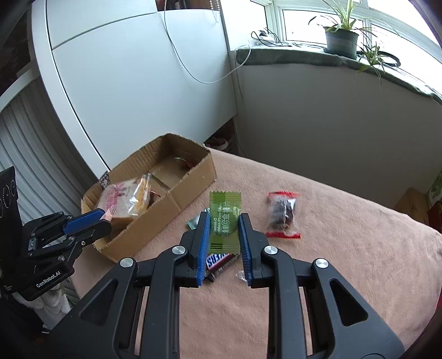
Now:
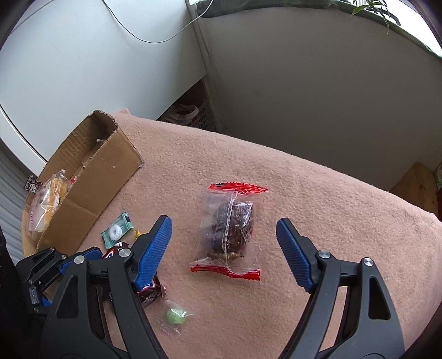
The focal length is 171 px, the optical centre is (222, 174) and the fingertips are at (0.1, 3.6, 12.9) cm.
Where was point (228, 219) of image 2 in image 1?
[285, 206]
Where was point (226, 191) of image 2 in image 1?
[279, 195]
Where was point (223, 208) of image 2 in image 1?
[280, 202]
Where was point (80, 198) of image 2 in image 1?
[177, 195]
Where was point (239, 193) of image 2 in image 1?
[286, 196]
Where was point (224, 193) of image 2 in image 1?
[279, 195]
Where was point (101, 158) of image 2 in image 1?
[199, 170]
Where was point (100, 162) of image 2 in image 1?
[198, 172]
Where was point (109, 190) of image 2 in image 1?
[194, 194]
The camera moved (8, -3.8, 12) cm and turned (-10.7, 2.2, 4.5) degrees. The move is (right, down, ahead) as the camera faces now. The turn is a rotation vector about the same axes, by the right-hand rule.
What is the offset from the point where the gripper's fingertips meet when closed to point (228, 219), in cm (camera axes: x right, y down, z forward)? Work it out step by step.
Same point in image 1: (285, 206)
Lens distortion: too large to triangulate
Estimated depth ~ 11.9 cm
Right of the camera ~ 0.5 cm
Down from the camera ~ 3.3 cm
From the fingertips = (right, down, depth) - fingertips = (0.5, 3.3, 11.9) - (0.1, 3.6, 12.9) = (0.4, -0.3, -1.0) cm
Between the fingers? yes
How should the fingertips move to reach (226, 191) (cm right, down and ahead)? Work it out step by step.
Same point in image 1: (279, 195)
Lens distortion: too large to triangulate
Estimated depth ~ 14.5 cm
Right of the camera = (x - centre x) * depth / focal length = (226 - 222) * 14.5 / 171 = 0.3 cm
Down from the camera = (y - centre y) * depth / focal length = (191 - 174) * 14.5 / 171 = 1.4 cm
From the fingertips = (right, down, depth) - fingertips = (0.3, 1.4, 14.5) - (0.1, 3.6, 12.9) = (0.2, -2.2, 1.6) cm
Between the fingers? no
